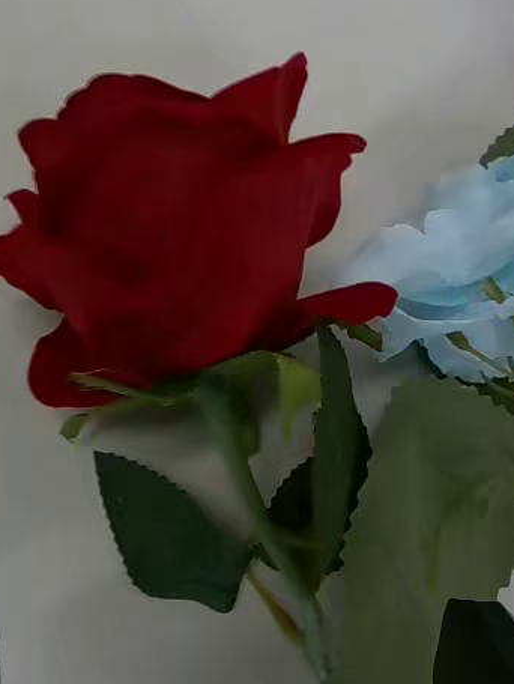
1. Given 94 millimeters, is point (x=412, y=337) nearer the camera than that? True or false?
False
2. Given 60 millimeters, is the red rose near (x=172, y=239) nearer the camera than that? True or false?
False
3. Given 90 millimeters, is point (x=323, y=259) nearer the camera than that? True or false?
False
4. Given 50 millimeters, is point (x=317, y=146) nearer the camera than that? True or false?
False
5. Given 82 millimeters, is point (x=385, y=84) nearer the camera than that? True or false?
False
